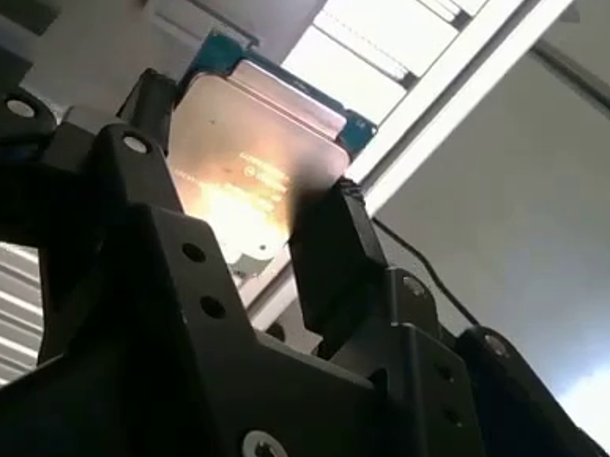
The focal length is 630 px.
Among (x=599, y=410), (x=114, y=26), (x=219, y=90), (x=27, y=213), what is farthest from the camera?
(x=599, y=410)

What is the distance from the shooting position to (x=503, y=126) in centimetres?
132.9

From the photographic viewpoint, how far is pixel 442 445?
3.19 inches

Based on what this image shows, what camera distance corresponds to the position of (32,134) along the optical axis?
0.098 meters

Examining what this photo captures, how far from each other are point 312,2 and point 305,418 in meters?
0.256

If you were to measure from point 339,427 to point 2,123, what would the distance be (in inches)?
2.67

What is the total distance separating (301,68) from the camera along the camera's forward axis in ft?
1.074

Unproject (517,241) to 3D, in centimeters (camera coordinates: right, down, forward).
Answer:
(48.6, 2.7, 151.4)

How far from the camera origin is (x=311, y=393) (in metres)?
0.084

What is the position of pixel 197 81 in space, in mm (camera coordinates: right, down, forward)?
(-22, -31, 127)

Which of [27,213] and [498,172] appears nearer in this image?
[27,213]

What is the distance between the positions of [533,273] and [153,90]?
61.35 inches

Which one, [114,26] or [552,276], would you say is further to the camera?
[552,276]

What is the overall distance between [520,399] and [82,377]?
0.237ft

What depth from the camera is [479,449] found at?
8.5cm

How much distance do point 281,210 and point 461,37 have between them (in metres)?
0.223

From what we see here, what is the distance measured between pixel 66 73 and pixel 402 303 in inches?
9.94

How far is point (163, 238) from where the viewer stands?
0.273 ft

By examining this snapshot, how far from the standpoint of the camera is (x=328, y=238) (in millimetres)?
138

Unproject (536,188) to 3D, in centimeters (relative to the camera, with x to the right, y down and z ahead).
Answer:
(50.2, -9.1, 142.8)

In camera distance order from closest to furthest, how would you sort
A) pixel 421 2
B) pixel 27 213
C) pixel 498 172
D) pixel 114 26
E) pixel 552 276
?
pixel 27 213 → pixel 114 26 → pixel 421 2 → pixel 498 172 → pixel 552 276

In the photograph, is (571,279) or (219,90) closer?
(219,90)

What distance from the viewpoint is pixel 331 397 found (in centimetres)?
8.6
